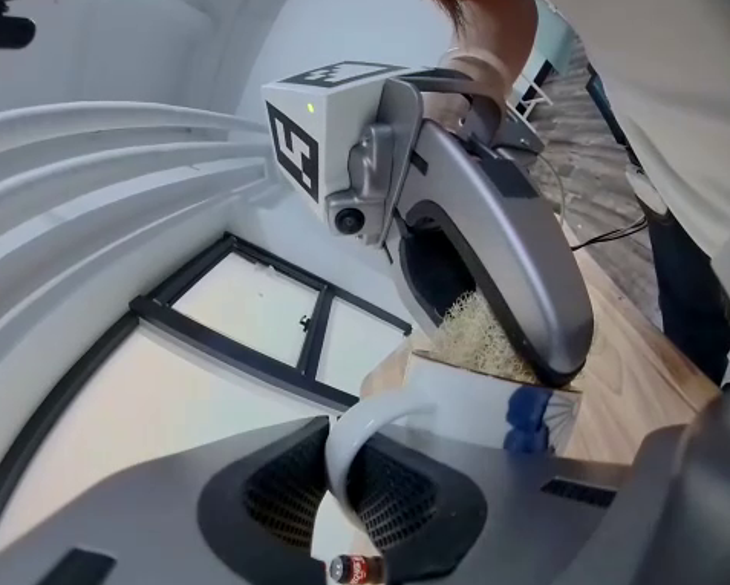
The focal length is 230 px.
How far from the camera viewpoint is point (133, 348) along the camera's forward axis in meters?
0.676

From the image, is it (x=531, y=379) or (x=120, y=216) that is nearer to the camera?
(x=531, y=379)

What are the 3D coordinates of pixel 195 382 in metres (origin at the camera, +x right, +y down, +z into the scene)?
(-0.695, 0.371, 0.764)

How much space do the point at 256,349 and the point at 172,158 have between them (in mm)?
1100

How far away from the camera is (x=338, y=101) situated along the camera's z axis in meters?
0.100

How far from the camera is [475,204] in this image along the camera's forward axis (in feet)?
0.292

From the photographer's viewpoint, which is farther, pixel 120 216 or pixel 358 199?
pixel 120 216

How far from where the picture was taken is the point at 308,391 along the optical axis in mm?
952

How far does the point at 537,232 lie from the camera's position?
8.2cm

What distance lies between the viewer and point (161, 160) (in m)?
0.791

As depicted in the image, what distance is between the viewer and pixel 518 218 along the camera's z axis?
8.2 cm

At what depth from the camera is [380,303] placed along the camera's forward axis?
180.2 cm

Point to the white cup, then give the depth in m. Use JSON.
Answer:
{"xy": [470, 401], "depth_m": 0.068}

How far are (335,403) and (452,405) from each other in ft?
3.445

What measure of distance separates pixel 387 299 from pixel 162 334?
4.803 ft

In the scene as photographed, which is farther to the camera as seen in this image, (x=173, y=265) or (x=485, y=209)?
(x=173, y=265)

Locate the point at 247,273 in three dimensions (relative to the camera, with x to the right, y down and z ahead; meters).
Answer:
(-0.763, -0.132, 1.389)

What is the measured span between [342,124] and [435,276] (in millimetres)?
98
